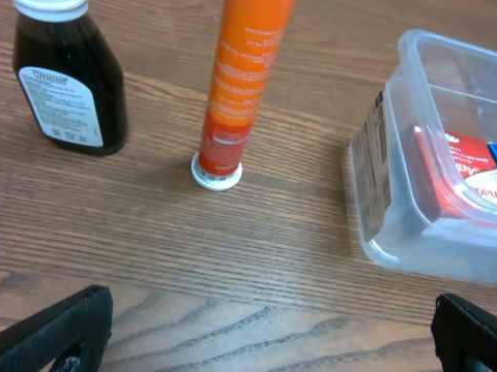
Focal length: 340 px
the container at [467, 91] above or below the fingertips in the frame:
above
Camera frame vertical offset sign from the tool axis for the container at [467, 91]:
up
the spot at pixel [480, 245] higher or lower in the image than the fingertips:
higher
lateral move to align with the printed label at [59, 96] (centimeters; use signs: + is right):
-11
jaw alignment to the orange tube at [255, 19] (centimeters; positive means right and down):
(-1, -7)
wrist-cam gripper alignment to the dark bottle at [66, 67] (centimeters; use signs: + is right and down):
(-10, -5)
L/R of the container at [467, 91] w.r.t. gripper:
right
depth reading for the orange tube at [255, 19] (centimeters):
13
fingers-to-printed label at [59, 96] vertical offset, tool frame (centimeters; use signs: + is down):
-4
